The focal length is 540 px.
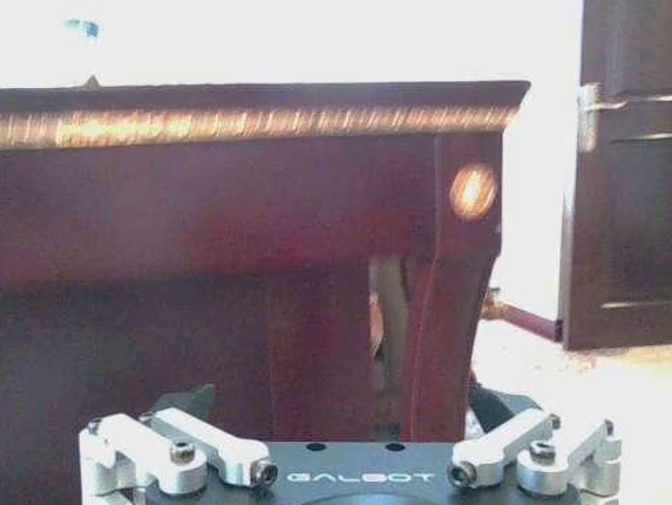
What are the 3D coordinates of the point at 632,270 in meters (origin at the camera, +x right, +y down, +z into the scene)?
(1.096, 0.067, 2.007)

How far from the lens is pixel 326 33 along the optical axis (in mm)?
2255

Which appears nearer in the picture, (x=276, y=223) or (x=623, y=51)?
(x=276, y=223)

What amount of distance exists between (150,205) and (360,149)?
0.613 feet

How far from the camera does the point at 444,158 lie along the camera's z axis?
0.503m

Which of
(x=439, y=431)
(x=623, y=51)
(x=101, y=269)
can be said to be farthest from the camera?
(x=623, y=51)

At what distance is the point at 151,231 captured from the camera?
444 millimetres

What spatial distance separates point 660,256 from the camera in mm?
1998

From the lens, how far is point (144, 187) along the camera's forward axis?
0.435 meters

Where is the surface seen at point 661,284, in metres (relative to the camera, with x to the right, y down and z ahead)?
(1.209, 0.119, 2.017)

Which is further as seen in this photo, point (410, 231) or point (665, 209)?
point (665, 209)

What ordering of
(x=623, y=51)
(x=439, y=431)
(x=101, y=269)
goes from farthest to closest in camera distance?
1. (x=623, y=51)
2. (x=439, y=431)
3. (x=101, y=269)

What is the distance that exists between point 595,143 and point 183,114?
183.4cm

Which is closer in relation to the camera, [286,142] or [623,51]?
[286,142]

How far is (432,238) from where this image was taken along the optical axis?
520 mm

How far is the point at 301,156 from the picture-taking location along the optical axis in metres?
0.467

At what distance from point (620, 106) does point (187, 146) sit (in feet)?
6.162

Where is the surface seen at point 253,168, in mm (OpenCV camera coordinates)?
(-70, -71, 458)

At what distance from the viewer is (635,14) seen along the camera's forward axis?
73.30 inches

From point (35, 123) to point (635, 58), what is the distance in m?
2.023

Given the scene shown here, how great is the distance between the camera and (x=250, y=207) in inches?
18.29

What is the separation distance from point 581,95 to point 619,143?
215 mm

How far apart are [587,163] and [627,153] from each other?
0.456ft
